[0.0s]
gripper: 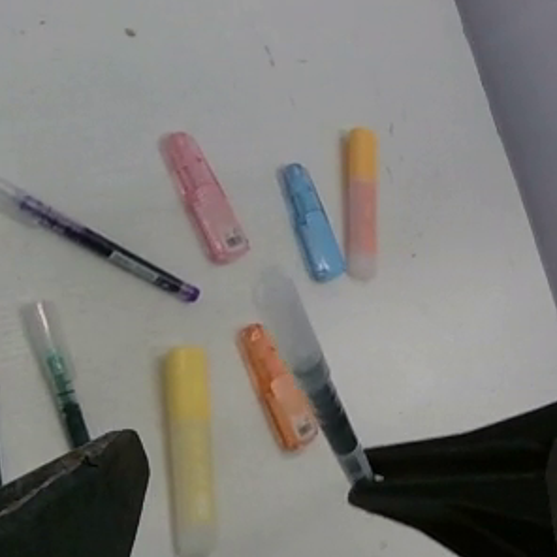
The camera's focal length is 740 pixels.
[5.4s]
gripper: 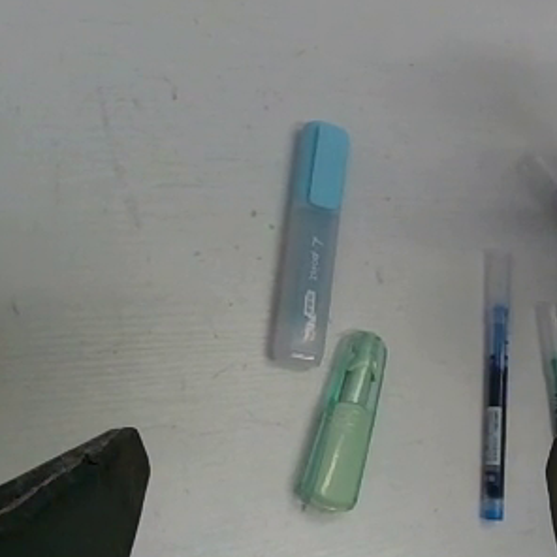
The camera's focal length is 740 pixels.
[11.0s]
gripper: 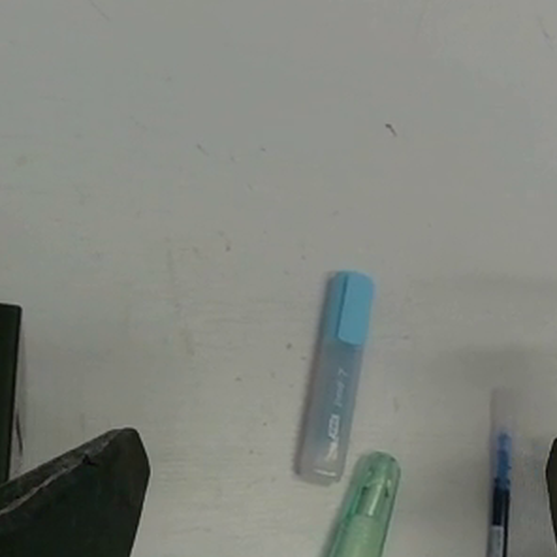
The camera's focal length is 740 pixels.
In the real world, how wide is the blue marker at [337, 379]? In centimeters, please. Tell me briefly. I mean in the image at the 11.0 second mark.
2.5 cm wide.
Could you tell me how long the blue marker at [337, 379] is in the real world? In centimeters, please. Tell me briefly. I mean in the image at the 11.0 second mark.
That's around 11.8 cm.
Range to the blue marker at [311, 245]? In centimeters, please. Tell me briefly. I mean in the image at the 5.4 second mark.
Maybe 34.1 cm.
